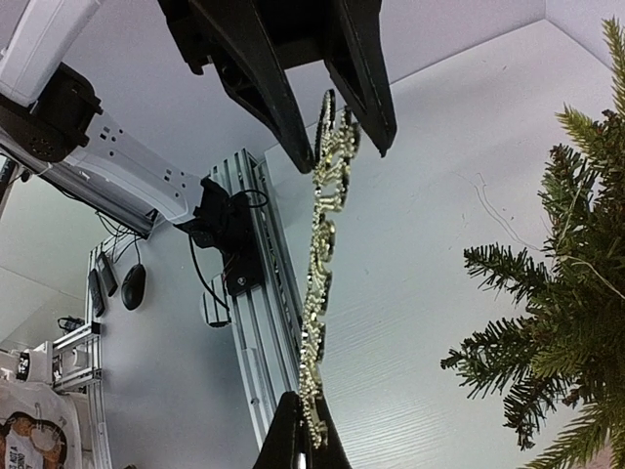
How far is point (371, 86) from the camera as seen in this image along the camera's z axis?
0.356 ft

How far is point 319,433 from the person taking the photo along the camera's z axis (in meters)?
0.069

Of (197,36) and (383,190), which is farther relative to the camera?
(383,190)

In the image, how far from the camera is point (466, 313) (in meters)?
0.390

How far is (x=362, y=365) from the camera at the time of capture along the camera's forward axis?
0.425 metres

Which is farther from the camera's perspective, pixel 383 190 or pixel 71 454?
pixel 71 454

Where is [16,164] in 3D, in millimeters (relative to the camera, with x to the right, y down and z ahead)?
(-609, -148, 513)

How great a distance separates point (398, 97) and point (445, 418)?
0.540 m

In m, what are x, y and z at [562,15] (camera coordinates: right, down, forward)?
(0.534, -0.458, 0.450)

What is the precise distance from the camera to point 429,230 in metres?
0.458

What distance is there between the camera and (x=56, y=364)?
28.57 inches

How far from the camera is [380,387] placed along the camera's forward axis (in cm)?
40.2

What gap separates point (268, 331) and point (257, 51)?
455 mm

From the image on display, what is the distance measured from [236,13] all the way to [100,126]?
33.1 cm

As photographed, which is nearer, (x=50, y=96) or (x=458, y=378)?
(x=50, y=96)

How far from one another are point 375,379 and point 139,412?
479 millimetres

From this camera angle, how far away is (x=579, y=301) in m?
0.115

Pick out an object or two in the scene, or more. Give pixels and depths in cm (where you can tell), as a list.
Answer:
- long gold beaded ornament (322, 244)
- aluminium rail (259, 322): 51.4 cm
